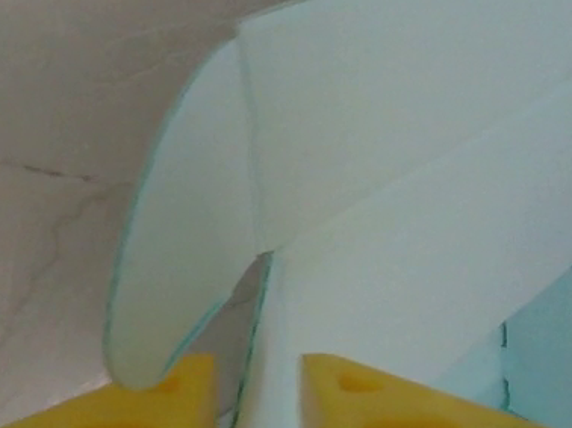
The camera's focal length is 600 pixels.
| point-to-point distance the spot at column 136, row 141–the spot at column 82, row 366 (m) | 0.065 |
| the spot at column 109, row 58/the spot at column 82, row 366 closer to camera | spot at column 109, row 58 |
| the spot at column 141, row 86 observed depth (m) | 0.151 |
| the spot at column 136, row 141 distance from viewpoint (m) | 0.155 |
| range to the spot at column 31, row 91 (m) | 0.136 |
